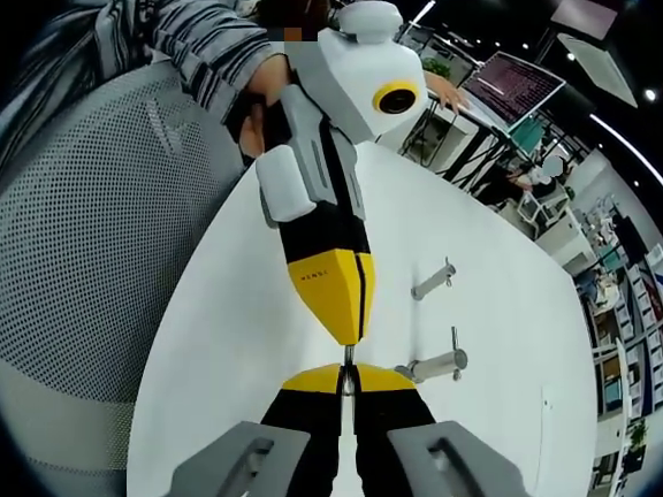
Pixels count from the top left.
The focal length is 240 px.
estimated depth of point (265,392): 6 inches
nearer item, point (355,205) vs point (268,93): point (268,93)
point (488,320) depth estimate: 12 inches
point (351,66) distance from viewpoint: 4 inches
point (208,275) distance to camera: 8 inches
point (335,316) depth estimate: 4 inches
